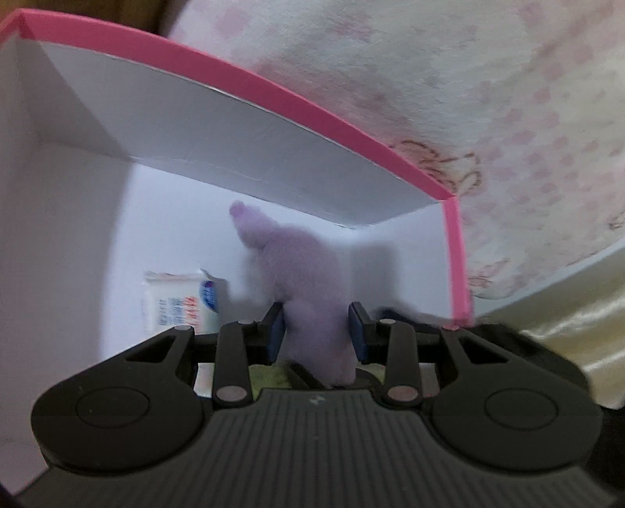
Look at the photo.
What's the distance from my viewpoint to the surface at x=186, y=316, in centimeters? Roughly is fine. approximately 15cm
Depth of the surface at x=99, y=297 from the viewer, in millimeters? approximately 137mm
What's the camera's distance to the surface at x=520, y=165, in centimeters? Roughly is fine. approximately 18cm
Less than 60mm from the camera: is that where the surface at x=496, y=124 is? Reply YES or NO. NO
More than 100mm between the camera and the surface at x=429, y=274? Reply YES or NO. YES
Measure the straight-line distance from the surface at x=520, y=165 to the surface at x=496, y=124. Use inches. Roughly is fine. approximately 2in
